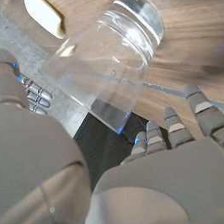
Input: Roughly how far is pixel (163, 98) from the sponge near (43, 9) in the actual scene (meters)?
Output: About 0.269 m.
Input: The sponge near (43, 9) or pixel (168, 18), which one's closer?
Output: Pixel (168, 18).
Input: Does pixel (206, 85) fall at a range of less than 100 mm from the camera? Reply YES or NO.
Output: NO.
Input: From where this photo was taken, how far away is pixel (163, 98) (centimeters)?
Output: About 36.2 cm.
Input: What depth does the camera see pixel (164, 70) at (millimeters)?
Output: About 260 mm.
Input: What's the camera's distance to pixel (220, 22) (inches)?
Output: About 5.3 in.
